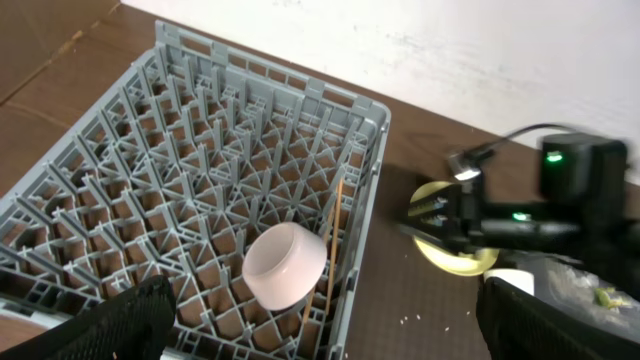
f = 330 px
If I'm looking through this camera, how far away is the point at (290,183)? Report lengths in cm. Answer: 58 cm
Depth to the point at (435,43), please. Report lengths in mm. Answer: 643 mm
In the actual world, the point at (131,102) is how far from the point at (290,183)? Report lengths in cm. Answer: 32 cm
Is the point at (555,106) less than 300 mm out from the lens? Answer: no
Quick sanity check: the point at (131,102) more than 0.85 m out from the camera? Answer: no
